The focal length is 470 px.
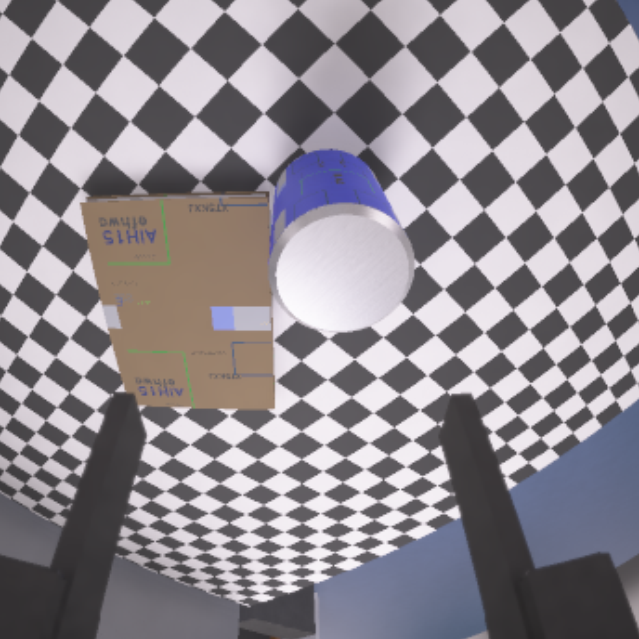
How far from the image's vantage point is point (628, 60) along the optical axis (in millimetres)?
261

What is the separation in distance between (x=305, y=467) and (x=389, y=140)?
346 mm

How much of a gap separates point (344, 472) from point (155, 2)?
47.2 cm

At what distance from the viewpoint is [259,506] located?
53.3 centimetres

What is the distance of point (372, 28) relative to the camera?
252 mm

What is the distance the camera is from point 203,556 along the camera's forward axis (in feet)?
2.02

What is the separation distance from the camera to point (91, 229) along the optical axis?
0.31 m

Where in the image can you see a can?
(337, 244)

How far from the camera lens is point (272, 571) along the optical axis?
25.49 inches

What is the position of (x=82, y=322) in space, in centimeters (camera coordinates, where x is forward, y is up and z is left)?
(36.8, -0.6, 20.3)

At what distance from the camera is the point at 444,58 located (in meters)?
0.26

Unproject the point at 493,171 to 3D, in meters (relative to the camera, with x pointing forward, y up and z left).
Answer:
(0.312, 0.105, -0.128)

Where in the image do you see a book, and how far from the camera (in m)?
(186, 296), 0.343 m

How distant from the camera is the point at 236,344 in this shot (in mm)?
372
